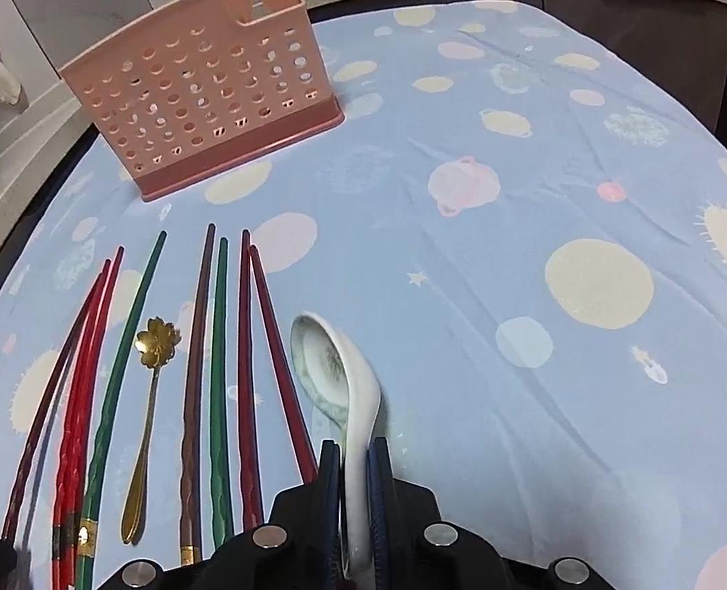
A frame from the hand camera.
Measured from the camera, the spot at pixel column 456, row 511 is 5 in away.
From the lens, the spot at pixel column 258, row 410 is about 7 in away.
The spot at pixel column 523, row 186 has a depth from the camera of 9 in.
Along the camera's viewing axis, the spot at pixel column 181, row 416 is 7 in out.
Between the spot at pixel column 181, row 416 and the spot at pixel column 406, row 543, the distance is 6 in.
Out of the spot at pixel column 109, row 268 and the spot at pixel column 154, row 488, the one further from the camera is the spot at pixel column 109, row 268.
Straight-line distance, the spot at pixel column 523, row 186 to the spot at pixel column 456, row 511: 7 in.
